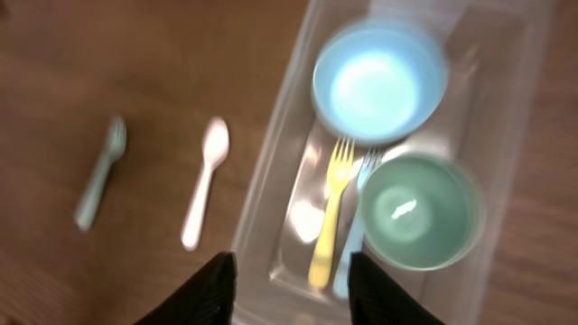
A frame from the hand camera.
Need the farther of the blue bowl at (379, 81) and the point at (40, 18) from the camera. The point at (40, 18).
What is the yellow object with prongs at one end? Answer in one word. fork
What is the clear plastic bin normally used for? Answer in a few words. storing or carrying things
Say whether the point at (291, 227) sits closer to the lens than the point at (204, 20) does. Yes.
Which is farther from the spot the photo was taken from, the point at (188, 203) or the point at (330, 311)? The point at (188, 203).
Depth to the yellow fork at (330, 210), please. 13.1 in.
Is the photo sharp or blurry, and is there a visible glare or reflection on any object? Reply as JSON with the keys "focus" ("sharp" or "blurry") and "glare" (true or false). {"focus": "blurry", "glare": true}
